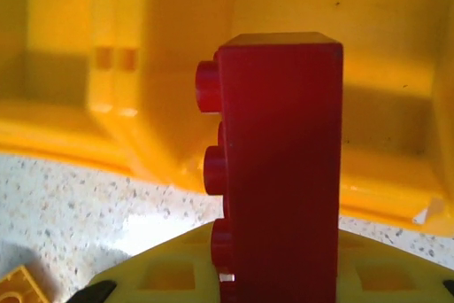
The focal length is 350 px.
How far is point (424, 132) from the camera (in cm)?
16.1
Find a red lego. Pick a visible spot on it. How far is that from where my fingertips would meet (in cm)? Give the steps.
Where the fingertips would meet: pixel (278, 243), depth: about 9.3 cm
Red lego: pixel (274, 84), depth: about 5.3 cm
Forward = object depth - fingertip depth = 5.3 - 9.3 = -4.0 cm
Right of the fingertips: about -0.1 cm
Down from the fingertips: about -3.9 cm
Straight-line distance = sqrt(forward^2 + right^2 + down^2) = sqrt((-4.0)^2 + (-0.1)^2 + (-3.9)^2) = 5.6 cm
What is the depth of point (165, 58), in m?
0.111
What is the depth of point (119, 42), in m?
0.102
